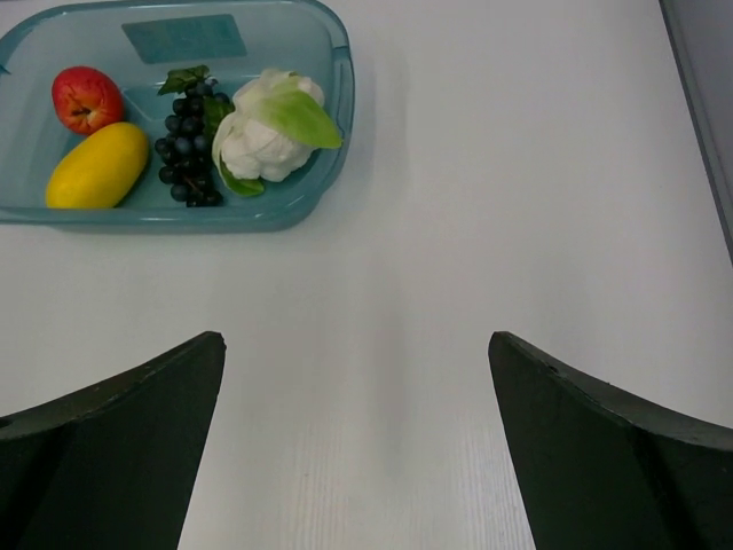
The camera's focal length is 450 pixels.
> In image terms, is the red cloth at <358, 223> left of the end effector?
no red cloth in view
> Should the TCP slide left or right to align with the teal tray at <344, 80>?
left
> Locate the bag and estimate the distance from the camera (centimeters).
not in frame
